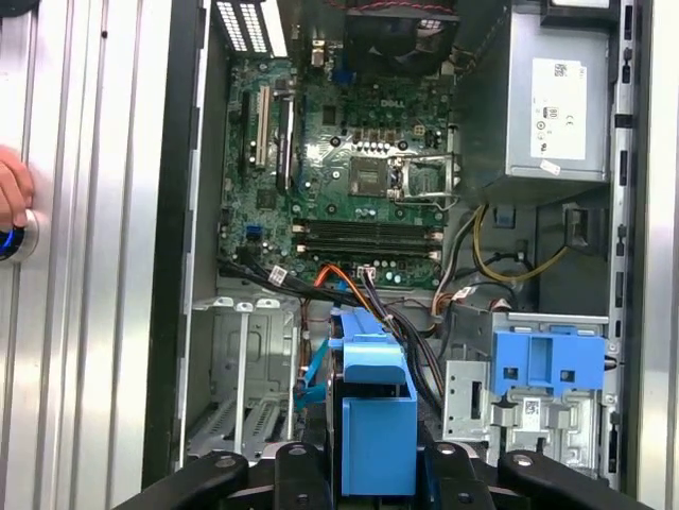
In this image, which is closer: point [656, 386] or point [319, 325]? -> point [656, 386]
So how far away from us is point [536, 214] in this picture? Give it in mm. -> 474 millimetres
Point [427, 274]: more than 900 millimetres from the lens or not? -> no
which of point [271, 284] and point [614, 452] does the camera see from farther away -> point [271, 284]
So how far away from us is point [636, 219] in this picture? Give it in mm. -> 310 millimetres
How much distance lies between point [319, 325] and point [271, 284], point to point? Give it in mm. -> 63 millimetres
